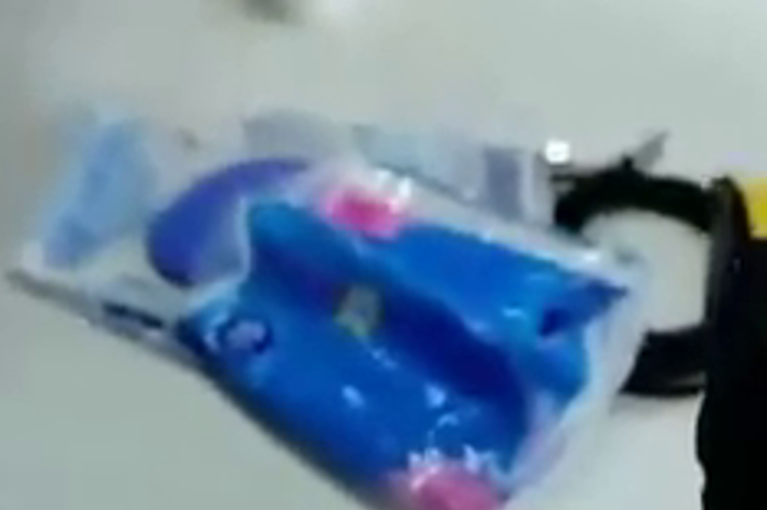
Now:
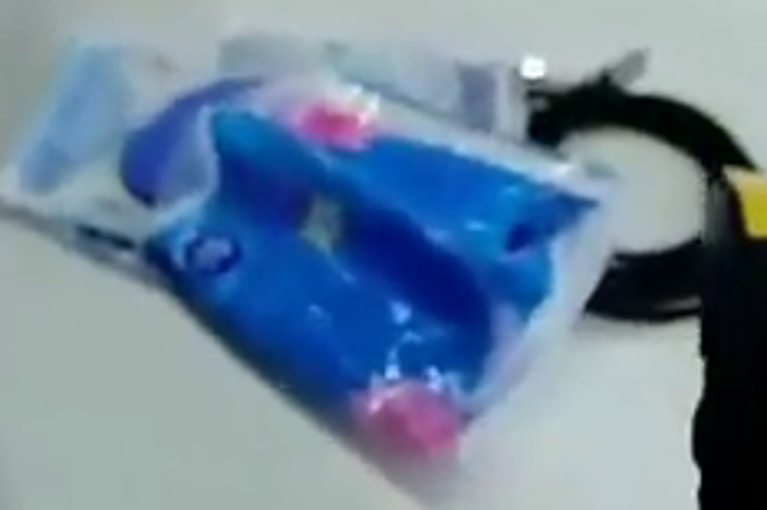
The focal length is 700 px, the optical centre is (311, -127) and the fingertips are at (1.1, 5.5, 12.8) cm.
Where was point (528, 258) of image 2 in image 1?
[563, 345]
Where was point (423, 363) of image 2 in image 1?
[459, 443]
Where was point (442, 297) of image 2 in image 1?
[478, 380]
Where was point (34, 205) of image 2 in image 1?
[59, 281]
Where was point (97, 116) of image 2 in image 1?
[120, 193]
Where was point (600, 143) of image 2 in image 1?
[625, 225]
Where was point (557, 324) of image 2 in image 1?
[593, 409]
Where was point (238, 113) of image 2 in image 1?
[273, 203]
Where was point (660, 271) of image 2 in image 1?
[684, 347]
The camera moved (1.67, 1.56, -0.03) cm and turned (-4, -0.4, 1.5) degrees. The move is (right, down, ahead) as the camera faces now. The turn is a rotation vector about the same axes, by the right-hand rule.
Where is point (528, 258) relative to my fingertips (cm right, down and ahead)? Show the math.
In image 1: (563, 345)
Lens distortion: too large to triangulate
Depth ≈ 16.6 cm
Right of the camera ≈ 6.0 cm
Down from the camera ≈ 10.7 cm
Offset = (right, down, depth) - fingertips = (6.0, 10.7, 16.6) - (1.1, 5.5, 12.8) = (4.9, 5.2, 3.8) cm
Between the fingers? no
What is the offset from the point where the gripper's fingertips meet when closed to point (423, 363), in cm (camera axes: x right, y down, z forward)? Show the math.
In image 1: (459, 443)
Lens distortion: too large to triangulate
Depth ≈ 15.6 cm
Right of the camera ≈ 3.1 cm
Down from the camera ≈ 13.5 cm
Offset = (right, down, depth) - fingertips = (3.1, 13.5, 15.6) - (1.1, 5.5, 12.8) = (2.0, 8.0, 2.8) cm
Between the fingers? no
